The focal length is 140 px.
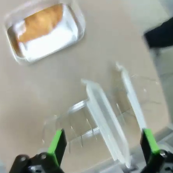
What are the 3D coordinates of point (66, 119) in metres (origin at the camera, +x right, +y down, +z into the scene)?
(-0.055, 0.092, 0.386)

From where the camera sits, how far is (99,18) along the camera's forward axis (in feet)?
1.221

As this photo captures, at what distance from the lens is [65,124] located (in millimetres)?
387

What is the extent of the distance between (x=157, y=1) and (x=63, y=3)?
1.563 meters

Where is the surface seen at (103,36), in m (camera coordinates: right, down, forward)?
(0.048, -0.142, 0.378)

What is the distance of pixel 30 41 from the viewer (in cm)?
35.1

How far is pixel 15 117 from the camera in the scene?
0.365 m

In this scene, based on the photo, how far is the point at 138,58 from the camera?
39.8cm

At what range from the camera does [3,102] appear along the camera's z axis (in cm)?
35.6

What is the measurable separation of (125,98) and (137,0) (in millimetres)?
1423

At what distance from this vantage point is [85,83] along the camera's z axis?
383 millimetres

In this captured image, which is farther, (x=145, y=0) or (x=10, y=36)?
(x=145, y=0)

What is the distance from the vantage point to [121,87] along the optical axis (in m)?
0.398

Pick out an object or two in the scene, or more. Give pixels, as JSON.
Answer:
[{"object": "lids", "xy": [107, 122]}]

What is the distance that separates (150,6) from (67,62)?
1508mm

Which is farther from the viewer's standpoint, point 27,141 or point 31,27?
point 27,141

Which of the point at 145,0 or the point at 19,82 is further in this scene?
the point at 145,0

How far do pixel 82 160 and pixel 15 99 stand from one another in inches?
10.88
